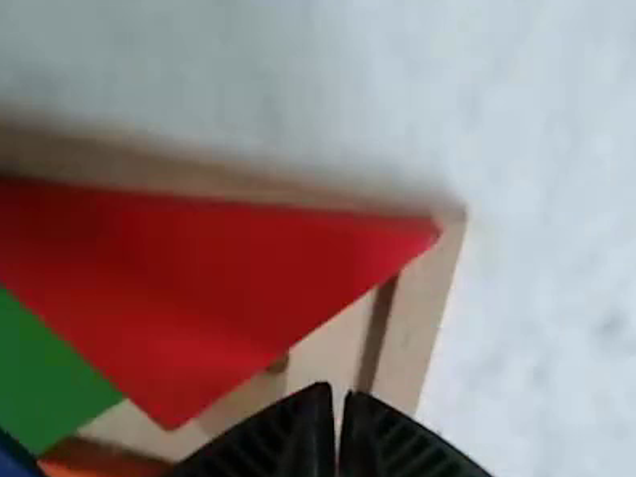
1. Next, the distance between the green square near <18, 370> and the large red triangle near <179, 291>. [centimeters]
About 4 cm
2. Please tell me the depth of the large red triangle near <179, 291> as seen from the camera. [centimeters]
About 14 cm
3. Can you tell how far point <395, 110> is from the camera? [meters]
About 0.13 m
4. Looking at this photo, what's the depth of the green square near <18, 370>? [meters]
About 0.15 m
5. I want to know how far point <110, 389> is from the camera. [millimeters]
About 150 mm
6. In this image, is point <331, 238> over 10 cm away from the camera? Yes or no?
Yes
